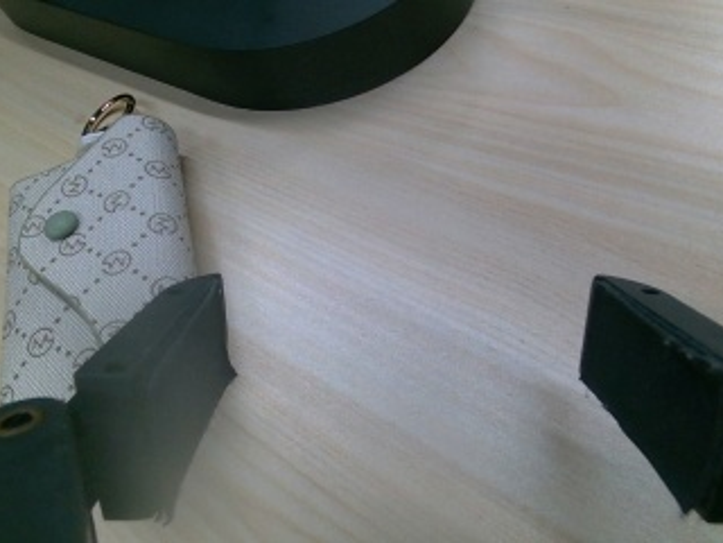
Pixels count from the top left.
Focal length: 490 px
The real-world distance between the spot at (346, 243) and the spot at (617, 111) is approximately 0.102 metres.
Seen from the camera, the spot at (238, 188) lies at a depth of 0.182 metres.
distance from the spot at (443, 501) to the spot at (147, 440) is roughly 0.081 metres
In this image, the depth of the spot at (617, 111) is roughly 0.166 metres.
